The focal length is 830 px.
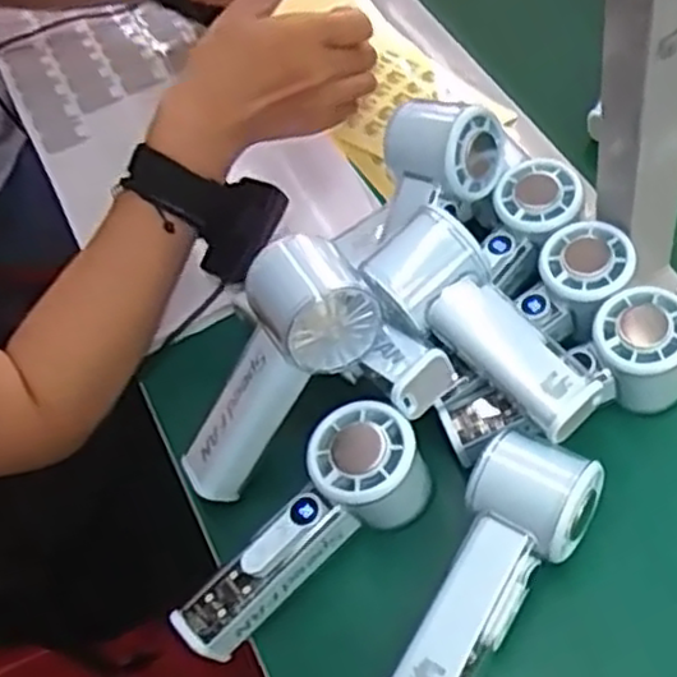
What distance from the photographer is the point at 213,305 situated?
0.598m

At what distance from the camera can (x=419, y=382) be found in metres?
0.455

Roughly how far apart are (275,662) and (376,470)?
4.80 inches

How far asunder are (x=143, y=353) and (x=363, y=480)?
0.212 meters

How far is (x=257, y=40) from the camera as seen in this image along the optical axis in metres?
0.548

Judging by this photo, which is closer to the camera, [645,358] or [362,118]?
[645,358]

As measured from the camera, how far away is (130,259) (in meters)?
0.555

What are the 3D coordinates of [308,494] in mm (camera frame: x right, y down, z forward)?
(-13, 84, 449)

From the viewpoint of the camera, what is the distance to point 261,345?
477mm

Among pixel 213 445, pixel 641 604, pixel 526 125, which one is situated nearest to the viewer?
pixel 641 604

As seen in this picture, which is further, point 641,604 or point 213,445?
point 213,445

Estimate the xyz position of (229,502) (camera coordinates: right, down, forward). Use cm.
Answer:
(-5.9, 9.6, 50.0)

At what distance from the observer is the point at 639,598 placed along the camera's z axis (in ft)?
1.390

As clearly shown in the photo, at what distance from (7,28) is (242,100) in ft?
1.233

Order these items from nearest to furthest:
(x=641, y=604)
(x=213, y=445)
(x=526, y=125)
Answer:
(x=641, y=604) → (x=213, y=445) → (x=526, y=125)

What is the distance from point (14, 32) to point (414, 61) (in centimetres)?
38.0

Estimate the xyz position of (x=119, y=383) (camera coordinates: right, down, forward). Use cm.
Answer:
(-13.5, 3.2, 58.3)

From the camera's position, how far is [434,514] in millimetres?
471

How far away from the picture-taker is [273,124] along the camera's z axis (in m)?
0.572

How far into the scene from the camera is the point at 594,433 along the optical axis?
456 millimetres

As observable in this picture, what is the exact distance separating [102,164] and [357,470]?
0.415 metres

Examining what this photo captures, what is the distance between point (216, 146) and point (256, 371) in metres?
0.158
